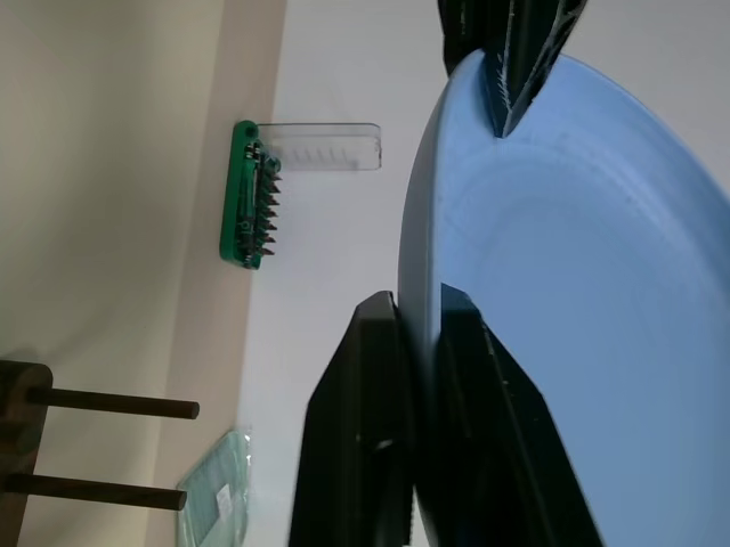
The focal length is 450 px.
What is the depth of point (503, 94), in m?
0.120
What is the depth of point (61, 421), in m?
0.232
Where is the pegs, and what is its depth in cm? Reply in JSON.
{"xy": [108, 401], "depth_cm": 20.6}
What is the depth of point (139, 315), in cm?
30.8
